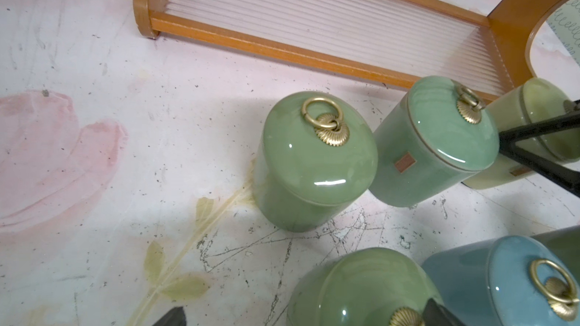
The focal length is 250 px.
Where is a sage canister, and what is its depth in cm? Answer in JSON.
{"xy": [315, 165], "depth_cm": 13.6}
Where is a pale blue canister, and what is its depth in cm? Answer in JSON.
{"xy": [510, 290], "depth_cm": 14.3}
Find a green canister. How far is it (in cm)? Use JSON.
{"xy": [537, 101], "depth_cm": 21.0}
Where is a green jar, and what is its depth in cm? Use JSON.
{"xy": [347, 299], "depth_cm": 11.4}
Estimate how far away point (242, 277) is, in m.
0.180
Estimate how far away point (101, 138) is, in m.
0.188
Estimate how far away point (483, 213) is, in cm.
27.4
